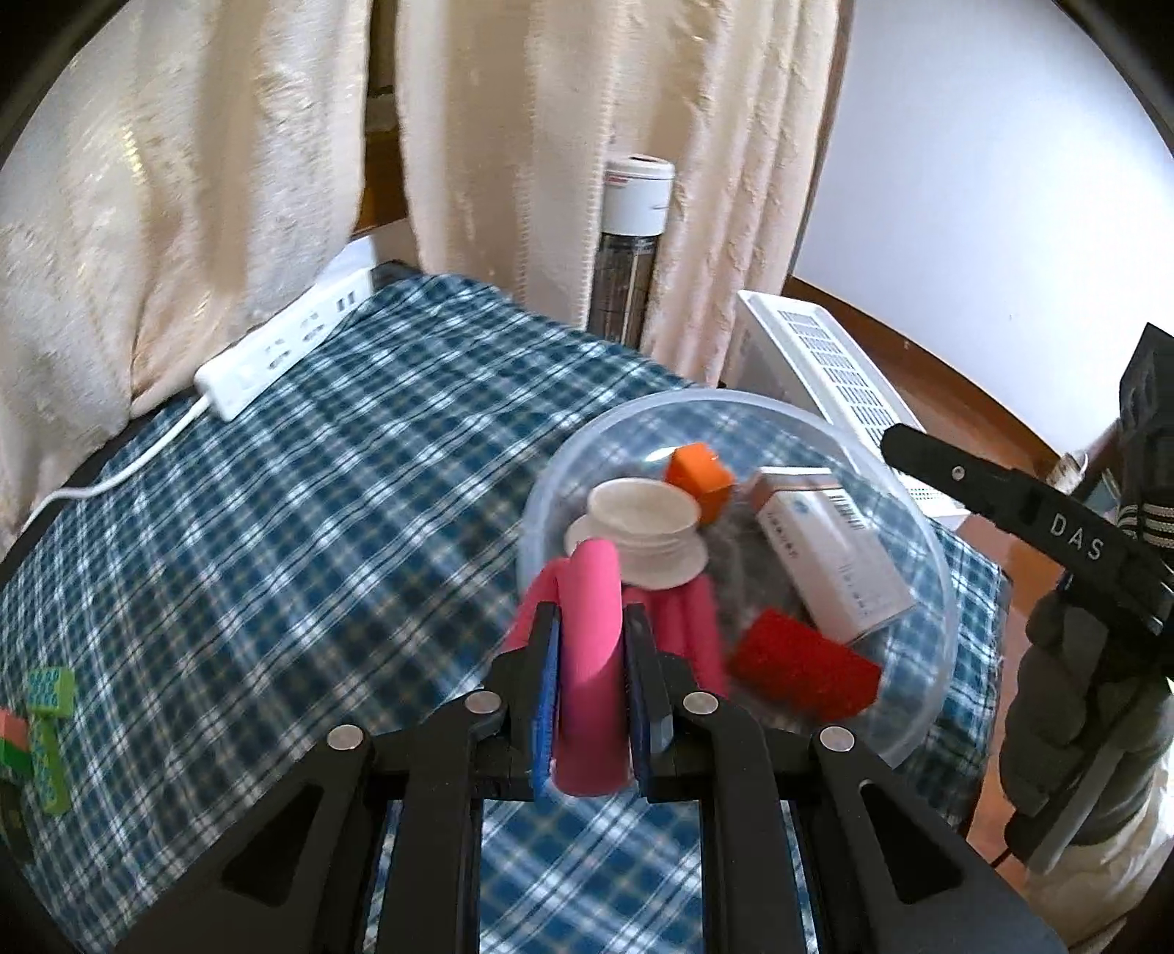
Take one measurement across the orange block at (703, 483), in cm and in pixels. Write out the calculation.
Physical span ≈ 4.0 cm
Edges: (675, 448), (723, 508)
Apparent span = √((723 - 675)² + (508 - 448)²) = 77 px
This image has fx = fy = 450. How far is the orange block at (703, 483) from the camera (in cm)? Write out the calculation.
Distance from the camera = focal length × physical span / apparent span = 450 × 4.0 / 77 = 23.4 cm
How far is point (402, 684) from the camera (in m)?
0.173
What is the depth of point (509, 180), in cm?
39.2
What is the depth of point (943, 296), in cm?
156.7
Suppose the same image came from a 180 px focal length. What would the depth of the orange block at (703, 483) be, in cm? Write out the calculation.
Distance from the camera = focal length × physical span / apparent span = 180 × 4.0 / 77 = 9.4 cm
